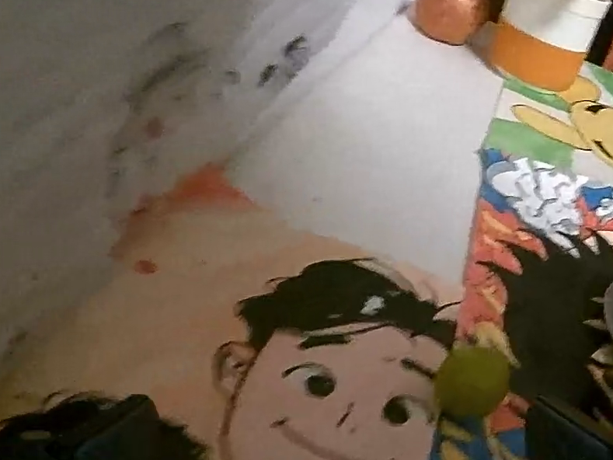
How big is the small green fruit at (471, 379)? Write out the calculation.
Physical size ≈ 2.7 cm
Endpoints: (466, 420), (476, 343)
Size in pixels = √((476 − 466)² + (420 − 343)²) = 78 px
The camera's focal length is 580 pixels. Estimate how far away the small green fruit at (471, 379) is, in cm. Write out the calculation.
Distance from the camera = focal length × physical size ÷ size in pixels = 580 × 2.7 ÷ 78 = 20.1 cm
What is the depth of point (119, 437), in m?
0.112
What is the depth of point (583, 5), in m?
0.387
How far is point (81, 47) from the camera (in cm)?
10.7
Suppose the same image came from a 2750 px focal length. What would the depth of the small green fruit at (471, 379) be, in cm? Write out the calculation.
Distance from the camera = focal length × physical size ÷ size in pixels = 2750 × 2.7 ÷ 78 = 95.2 cm
